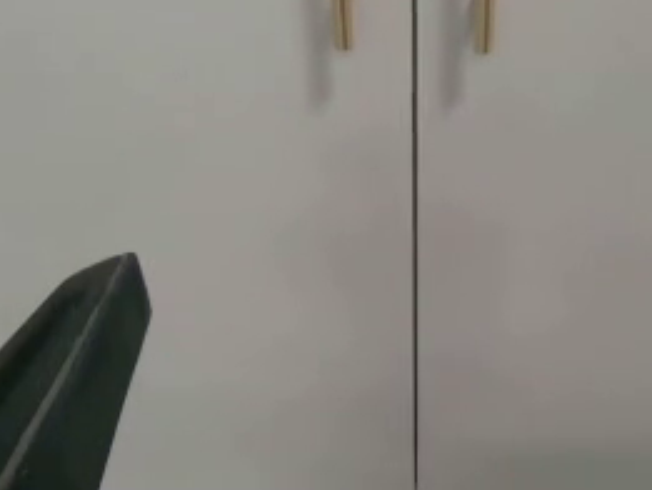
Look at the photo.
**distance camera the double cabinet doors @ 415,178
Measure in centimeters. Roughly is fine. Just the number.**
55

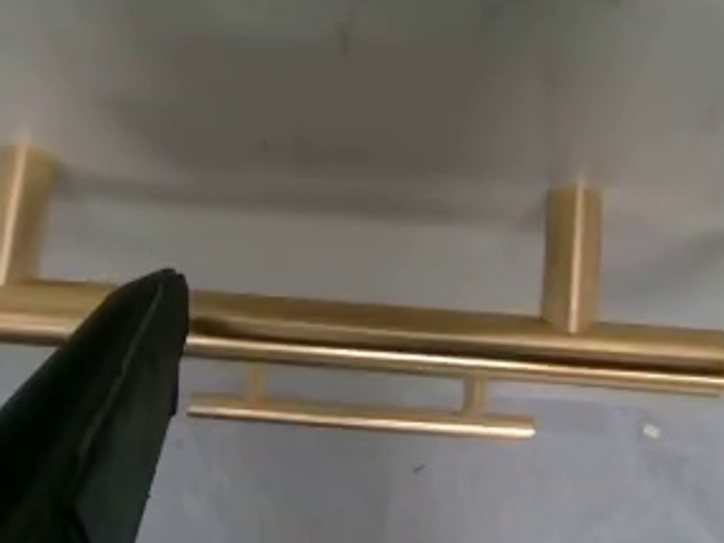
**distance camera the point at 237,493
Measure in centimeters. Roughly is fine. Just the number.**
53

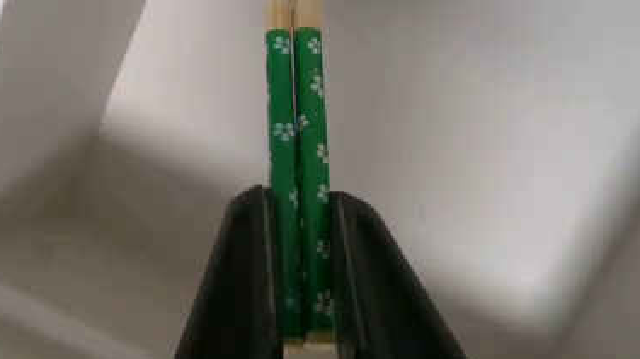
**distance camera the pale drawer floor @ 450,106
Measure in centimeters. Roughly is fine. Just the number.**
36

